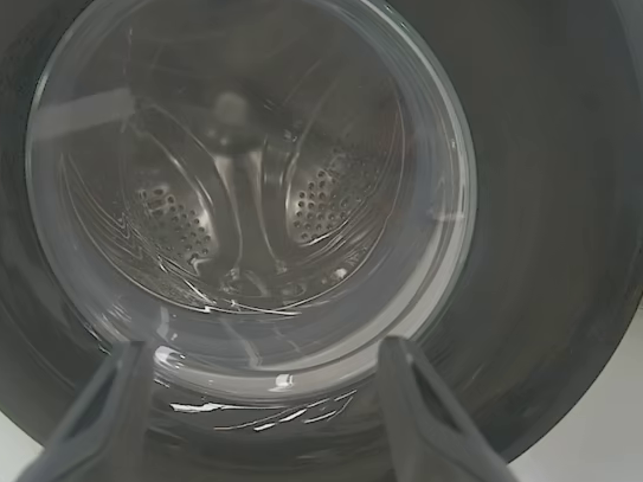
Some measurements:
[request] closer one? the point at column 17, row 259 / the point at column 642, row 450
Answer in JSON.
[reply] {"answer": "point at column 17, row 259"}
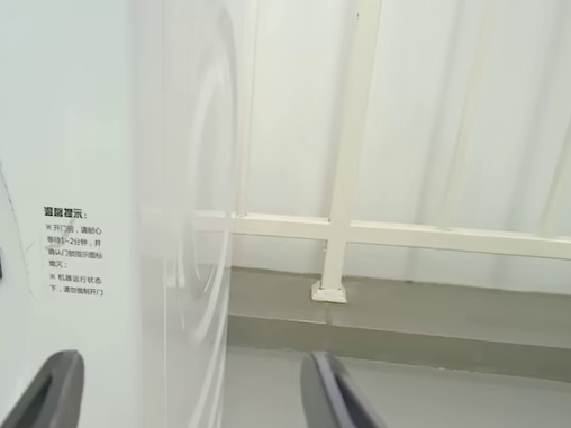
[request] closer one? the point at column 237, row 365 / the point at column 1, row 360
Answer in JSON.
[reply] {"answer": "point at column 1, row 360"}
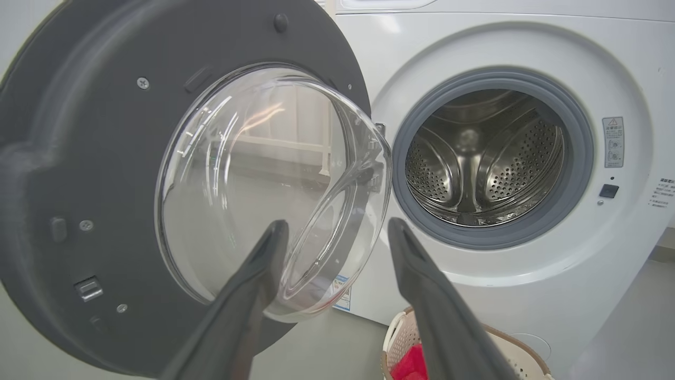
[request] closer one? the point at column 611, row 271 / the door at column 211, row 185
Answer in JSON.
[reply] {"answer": "door at column 211, row 185"}
